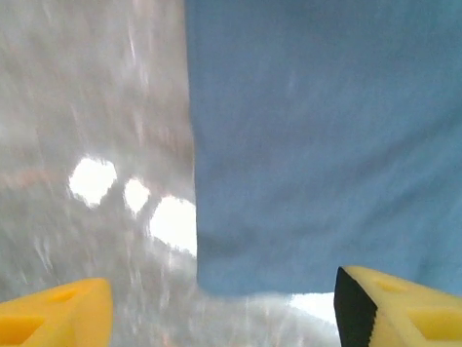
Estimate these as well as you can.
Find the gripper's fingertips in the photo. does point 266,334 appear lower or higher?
Lower.
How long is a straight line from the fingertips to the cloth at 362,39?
12 centimetres.
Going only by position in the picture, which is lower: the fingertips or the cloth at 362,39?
The fingertips.
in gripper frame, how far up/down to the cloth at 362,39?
Up: 4 centimetres.
